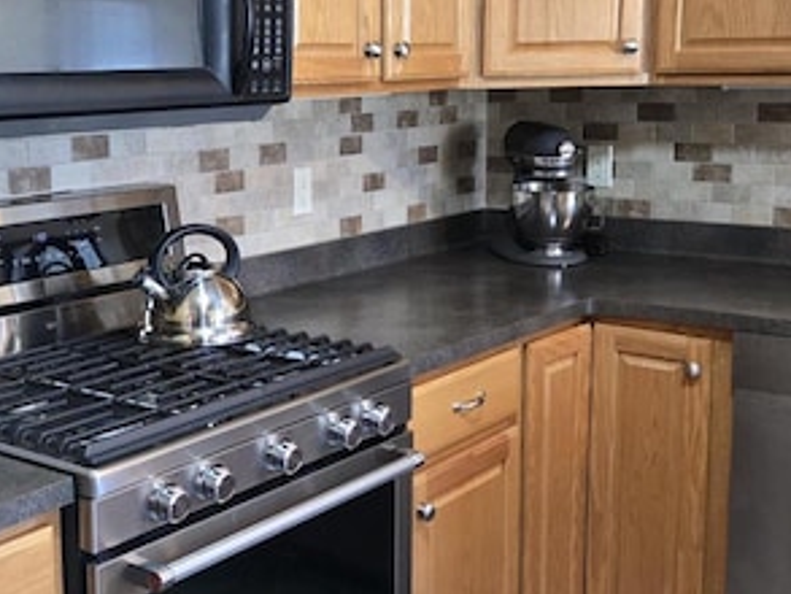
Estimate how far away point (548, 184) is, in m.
2.816
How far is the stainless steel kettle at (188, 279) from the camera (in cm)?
204.3
